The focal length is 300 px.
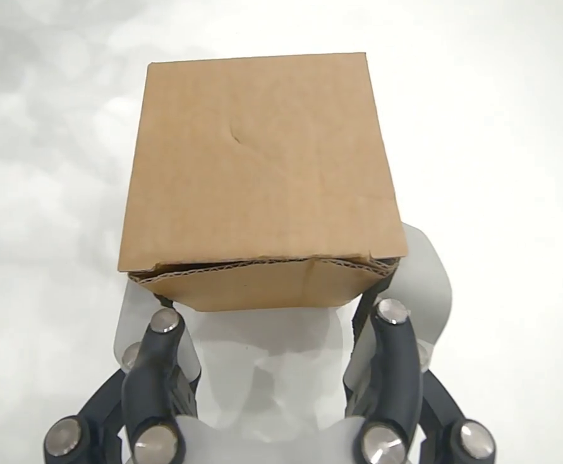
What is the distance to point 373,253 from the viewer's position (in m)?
0.076

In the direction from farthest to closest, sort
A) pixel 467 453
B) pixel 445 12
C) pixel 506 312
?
pixel 445 12
pixel 506 312
pixel 467 453

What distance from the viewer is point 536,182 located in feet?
0.671

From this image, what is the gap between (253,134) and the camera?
0.296 feet

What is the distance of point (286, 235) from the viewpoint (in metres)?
0.078

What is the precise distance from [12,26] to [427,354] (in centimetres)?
36.8

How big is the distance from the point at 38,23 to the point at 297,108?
0.286 metres

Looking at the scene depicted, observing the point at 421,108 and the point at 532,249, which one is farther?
the point at 421,108

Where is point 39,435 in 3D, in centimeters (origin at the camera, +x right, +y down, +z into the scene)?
(-11.7, 9.9, 14.0)

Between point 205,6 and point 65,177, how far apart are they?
0.609 feet

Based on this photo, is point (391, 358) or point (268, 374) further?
point (268, 374)

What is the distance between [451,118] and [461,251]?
4.09 inches

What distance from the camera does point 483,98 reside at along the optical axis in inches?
9.07

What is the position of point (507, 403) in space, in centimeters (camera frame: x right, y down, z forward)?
(11.8, 9.1, 15.5)

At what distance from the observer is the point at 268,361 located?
15.8 centimetres

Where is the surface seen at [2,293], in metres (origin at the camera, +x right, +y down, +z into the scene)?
(-0.154, 0.035, 0.162)

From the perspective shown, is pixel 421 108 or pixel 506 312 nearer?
pixel 506 312

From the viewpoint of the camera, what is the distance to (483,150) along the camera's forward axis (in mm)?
212

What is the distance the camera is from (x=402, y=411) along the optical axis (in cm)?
6.4

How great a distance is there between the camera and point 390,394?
0.067 m

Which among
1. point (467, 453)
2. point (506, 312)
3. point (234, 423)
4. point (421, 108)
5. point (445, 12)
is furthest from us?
point (445, 12)

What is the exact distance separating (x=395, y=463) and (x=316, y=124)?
8.4 cm

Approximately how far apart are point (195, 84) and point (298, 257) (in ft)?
0.219
